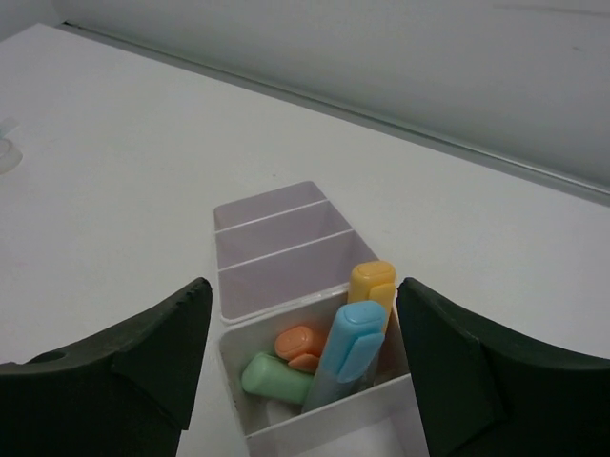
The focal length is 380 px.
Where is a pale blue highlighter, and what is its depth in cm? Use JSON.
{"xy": [356, 335], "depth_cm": 16.0}
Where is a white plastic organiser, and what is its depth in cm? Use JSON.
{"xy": [289, 251], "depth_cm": 24.2}
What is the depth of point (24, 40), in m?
0.695
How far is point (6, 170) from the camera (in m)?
0.476
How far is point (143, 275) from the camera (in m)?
0.370
